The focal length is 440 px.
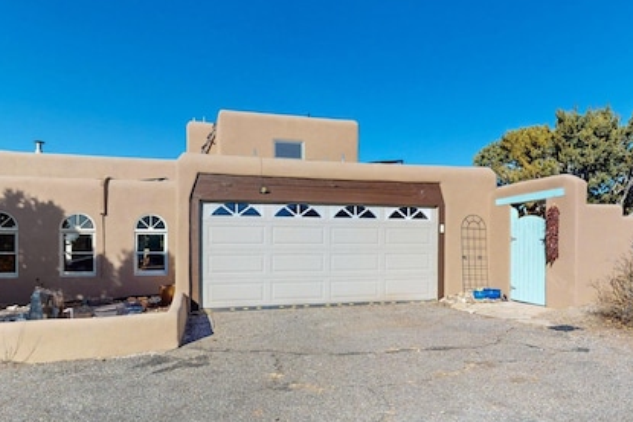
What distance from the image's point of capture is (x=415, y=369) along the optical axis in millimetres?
5518

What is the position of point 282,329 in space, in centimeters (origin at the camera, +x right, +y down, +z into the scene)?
(-63, 220, 785)

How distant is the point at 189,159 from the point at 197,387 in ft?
19.9

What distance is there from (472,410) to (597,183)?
2269cm

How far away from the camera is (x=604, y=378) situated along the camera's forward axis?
204 inches

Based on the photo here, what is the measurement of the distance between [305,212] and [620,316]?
6.48 meters

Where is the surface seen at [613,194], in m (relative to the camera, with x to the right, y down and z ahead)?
(14.86, -0.74, 23.22)

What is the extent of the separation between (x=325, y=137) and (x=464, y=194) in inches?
233

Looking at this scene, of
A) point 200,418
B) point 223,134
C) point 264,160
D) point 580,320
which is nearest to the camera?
point 200,418

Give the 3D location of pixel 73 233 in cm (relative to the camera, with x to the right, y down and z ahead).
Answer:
(-655, 62, 1132)

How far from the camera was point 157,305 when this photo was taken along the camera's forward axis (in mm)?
10714

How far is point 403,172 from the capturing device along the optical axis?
11.3 m

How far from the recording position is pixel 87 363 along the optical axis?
5.54m

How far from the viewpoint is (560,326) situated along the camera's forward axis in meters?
8.11

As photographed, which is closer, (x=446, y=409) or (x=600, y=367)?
(x=446, y=409)

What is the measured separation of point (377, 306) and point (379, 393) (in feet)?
19.4

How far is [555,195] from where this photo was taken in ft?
34.1

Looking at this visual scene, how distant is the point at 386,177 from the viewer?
11101 mm

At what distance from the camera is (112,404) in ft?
13.6

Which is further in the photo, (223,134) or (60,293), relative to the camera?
(223,134)

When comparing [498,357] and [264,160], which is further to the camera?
[264,160]

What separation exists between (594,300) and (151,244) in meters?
11.0

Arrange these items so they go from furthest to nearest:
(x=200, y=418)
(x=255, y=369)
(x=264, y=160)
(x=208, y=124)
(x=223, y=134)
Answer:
(x=208, y=124) → (x=223, y=134) → (x=264, y=160) → (x=255, y=369) → (x=200, y=418)
